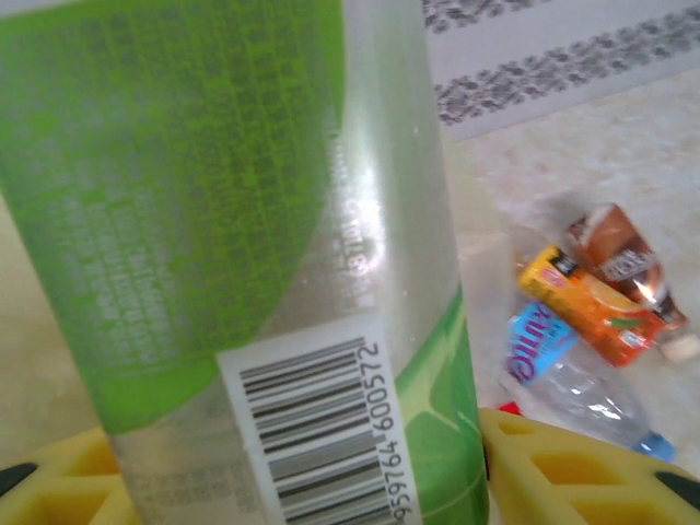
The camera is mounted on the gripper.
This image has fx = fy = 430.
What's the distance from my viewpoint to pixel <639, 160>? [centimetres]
53.6 cm
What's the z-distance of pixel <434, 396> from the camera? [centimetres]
6.1 cm
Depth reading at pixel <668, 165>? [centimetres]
52.7 cm
